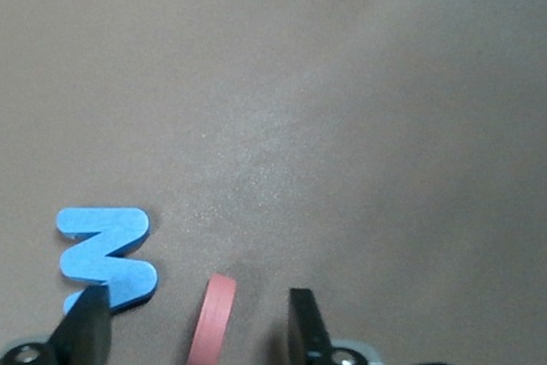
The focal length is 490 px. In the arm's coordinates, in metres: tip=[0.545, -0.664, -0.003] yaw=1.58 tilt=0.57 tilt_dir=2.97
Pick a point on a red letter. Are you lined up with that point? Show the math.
Red letter: at (210, 327)
Spot straight below the gripper: (198, 325)
Error right in the image ≈ 0.002 m
Error up in the image ≈ -0.004 m
Image right, in the arm's axes = (cos(yaw), sin(yaw)) = (cos(1.58), sin(1.58)) = (-0.009, 1.000)
Image up, in the arm's axes = (-sin(yaw), cos(yaw)) = (-1.000, -0.009)
Move = error right × image right + error up × image up = 0.002 × (-0.009, 1.000) + (-0.004) × (-1.000, -0.009) = (0.004, 0.002) m
Goal = tip + move = (0.545, -0.664) + (0.004, 0.002) = (0.549, -0.662) m
Length of the move = √(0.004² + 0.002²) = 0.004 m
Lined up (within 0.02 m)? 0.004 < 0.02, so yes
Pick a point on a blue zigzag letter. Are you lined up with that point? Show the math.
Blue zigzag letter: at (107, 259)
Spot straight below the gripper: (198, 325)
Error right in the image ≈ -0.031 m
Error up in the image ≈ 0.019 m
Image right, in the arm's axes = (cos(yaw), sin(yaw)) = (cos(1.58), sin(1.58)) = (-0.009, 1.000)
Image up, in the arm's axes = (-sin(yaw), cos(yaw)) = (-1.000, -0.009)
Move = error right × image right + error up × image up = -0.031 × (-0.009, 1.000) + 0.019 × (-1.000, -0.009) = (-0.019, -0.031) m
Goal = tip + move = (0.545, -0.664) + (-0.019, -0.031) = (0.526, -0.695) m
Length of the move = √((-0.019)² + (-0.031)²) = 0.036 m
Lined up (within 0.02 m)? 0.036 ≥ 0.02, so no
